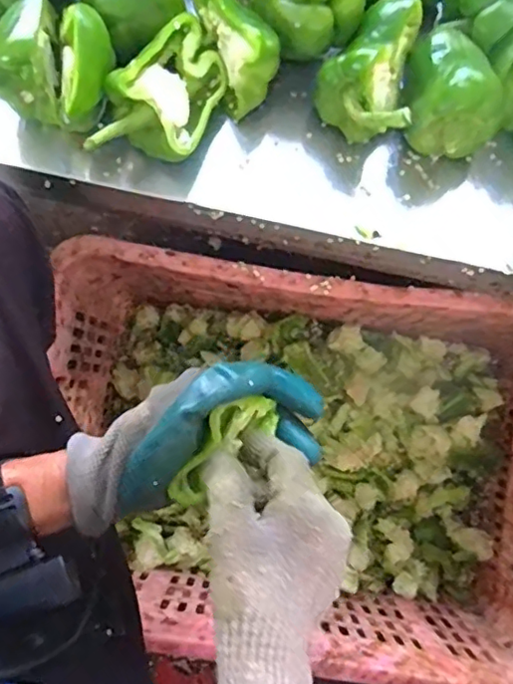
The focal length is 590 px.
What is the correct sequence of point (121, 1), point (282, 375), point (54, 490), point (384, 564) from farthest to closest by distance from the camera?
point (384, 564), point (121, 1), point (282, 375), point (54, 490)

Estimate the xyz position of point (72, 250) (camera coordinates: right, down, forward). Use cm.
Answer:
(-16.2, -8.0, 51.4)

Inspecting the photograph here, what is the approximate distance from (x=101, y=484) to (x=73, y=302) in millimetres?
256

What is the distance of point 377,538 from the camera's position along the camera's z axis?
26.58 inches

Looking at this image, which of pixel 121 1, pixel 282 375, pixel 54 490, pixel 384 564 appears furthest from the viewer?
pixel 384 564

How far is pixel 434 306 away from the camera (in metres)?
0.52

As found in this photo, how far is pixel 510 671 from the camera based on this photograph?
52.5cm

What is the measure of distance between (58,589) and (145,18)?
41.2 centimetres

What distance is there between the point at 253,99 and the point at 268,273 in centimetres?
13.9

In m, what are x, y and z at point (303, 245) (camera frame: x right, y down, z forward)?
(0.038, -0.079, 0.487)

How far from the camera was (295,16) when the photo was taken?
442 millimetres

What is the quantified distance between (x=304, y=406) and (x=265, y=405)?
0.03m

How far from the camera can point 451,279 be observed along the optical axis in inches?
19.32

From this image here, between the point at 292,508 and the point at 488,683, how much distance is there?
0.32 m

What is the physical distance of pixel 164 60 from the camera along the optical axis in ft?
1.52

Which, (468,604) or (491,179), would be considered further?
(468,604)

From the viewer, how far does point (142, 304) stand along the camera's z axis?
73.5 cm

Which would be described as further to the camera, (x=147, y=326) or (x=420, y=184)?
(x=147, y=326)

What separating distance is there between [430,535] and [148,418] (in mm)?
488

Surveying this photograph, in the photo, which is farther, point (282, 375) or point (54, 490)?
point (282, 375)

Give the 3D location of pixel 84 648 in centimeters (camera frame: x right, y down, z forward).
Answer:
(-12.2, 21.7, 40.0)

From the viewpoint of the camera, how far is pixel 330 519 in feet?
1.06

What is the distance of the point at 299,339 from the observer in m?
0.68
